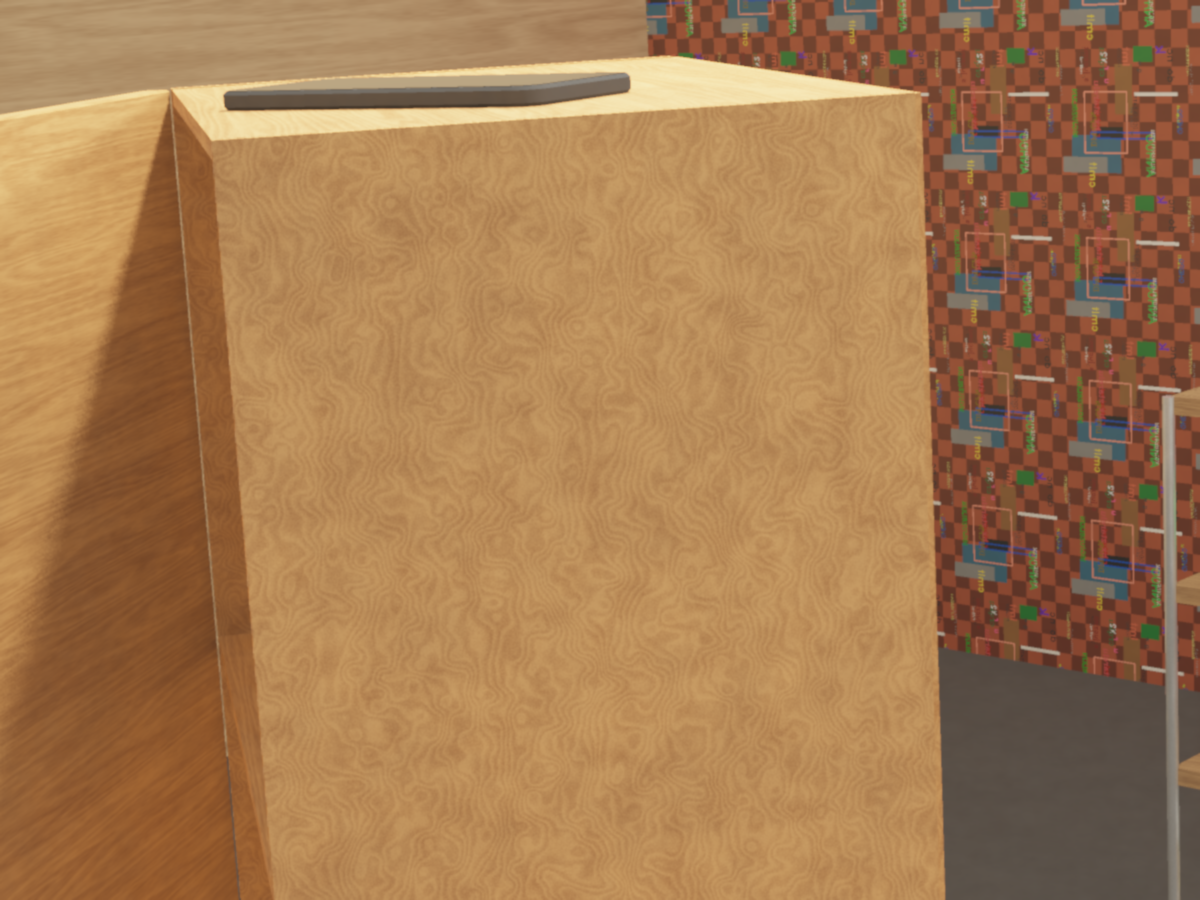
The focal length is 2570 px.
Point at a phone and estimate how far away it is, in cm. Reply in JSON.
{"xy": [429, 92], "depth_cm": 100.2}
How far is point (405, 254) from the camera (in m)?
0.908
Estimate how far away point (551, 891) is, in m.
0.962
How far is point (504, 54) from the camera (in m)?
4.661
